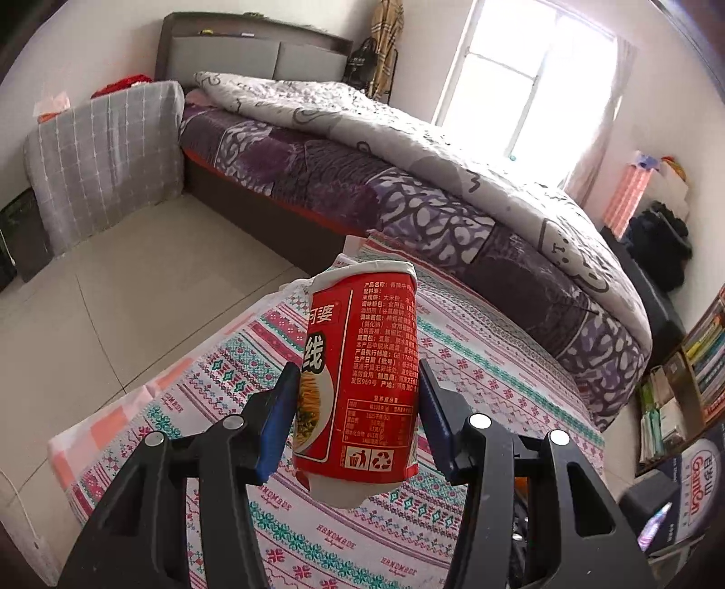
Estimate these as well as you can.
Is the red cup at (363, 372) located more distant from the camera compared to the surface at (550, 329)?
No
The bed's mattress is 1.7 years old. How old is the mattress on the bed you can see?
The mattress is 1.7 years old.
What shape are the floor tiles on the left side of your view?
Rectangular
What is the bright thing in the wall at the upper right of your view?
It is a window with daylight coming through it.
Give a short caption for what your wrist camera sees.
Gripper holding a red container in a bedroom
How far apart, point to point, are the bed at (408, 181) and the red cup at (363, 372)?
57.0 centimeters
